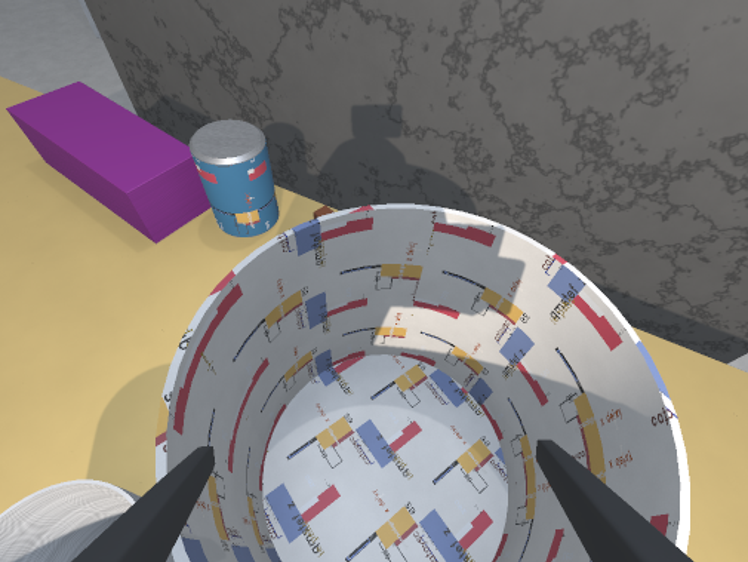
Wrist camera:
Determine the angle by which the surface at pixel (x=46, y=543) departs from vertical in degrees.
3
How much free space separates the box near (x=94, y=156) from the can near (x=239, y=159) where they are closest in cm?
1
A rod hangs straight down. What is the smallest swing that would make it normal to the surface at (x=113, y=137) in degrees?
0
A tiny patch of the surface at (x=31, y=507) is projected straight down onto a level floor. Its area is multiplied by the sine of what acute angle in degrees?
2
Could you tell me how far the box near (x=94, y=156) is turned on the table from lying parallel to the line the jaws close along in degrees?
37
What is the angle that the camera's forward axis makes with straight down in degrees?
37
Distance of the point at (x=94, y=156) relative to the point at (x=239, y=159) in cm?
17
